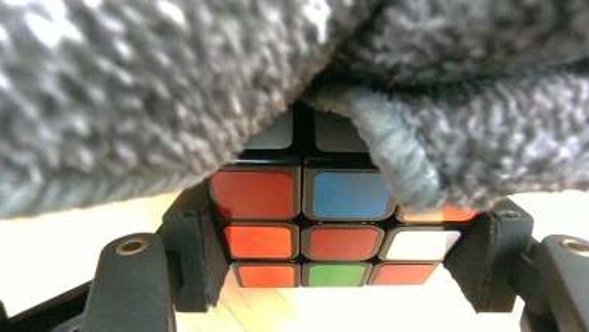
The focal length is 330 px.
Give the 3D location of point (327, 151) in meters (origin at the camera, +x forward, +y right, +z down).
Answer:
(0.079, 0.008, -0.003)

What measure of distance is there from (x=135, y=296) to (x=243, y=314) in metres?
0.08

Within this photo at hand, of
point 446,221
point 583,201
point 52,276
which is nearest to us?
point 446,221

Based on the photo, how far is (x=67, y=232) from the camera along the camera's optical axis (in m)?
0.14

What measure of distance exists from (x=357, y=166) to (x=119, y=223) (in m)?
0.12

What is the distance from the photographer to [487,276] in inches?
3.33

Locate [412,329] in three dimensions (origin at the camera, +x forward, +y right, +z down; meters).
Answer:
(0.146, 0.053, 0.073)

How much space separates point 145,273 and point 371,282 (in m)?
0.07

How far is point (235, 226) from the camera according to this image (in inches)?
3.68

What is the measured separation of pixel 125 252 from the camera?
7.5 centimetres

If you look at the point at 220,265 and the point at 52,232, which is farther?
the point at 52,232

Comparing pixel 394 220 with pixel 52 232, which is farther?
pixel 52 232

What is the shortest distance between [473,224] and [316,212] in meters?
0.04

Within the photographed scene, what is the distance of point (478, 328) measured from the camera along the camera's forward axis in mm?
154

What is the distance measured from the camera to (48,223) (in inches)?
5.56

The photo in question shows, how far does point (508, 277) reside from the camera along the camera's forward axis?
8.4 centimetres

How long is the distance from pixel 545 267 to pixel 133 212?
0.15 metres

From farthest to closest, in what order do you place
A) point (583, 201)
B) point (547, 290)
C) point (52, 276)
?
point (583, 201) > point (52, 276) > point (547, 290)

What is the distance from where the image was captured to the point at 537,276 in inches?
2.94

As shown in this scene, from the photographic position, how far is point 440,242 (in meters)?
0.10

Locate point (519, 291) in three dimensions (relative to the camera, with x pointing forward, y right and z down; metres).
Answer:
(0.081, 0.056, 0.031)

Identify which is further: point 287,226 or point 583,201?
point 583,201

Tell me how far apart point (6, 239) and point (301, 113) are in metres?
0.14
